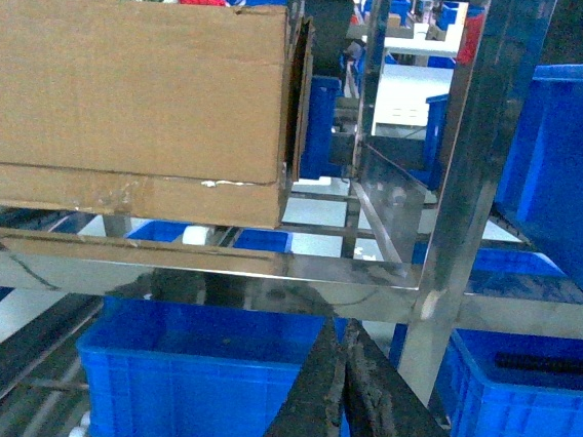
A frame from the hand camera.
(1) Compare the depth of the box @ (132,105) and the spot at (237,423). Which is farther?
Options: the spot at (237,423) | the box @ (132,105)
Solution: the spot at (237,423)
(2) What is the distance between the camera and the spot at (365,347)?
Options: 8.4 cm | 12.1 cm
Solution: 8.4 cm
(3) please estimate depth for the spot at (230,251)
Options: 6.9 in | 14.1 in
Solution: 14.1 in
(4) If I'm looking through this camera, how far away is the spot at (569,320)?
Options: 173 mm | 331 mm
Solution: 331 mm
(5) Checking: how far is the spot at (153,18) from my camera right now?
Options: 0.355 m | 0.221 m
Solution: 0.355 m
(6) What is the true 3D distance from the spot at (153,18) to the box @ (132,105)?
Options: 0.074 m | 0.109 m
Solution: 0.074 m
